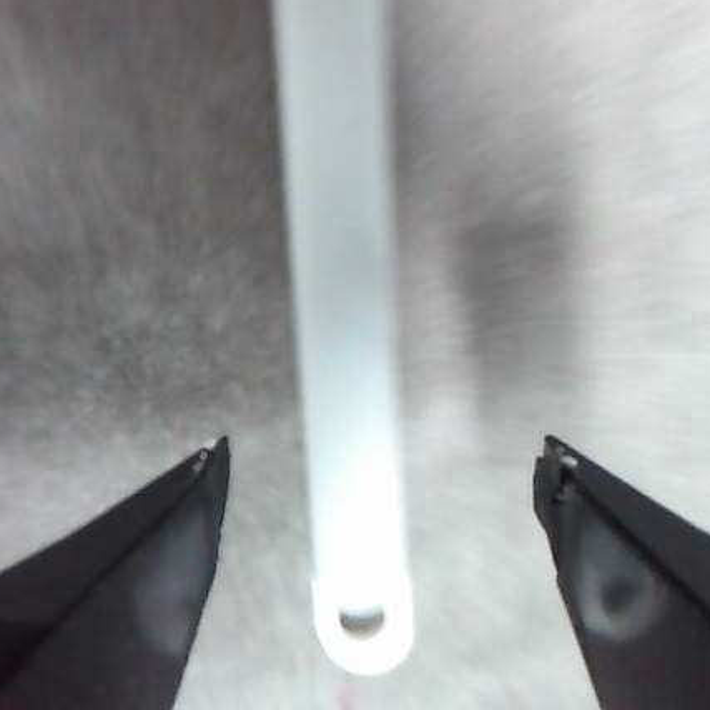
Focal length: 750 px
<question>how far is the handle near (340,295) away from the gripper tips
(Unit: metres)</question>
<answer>Approximately 0.040 metres.</answer>
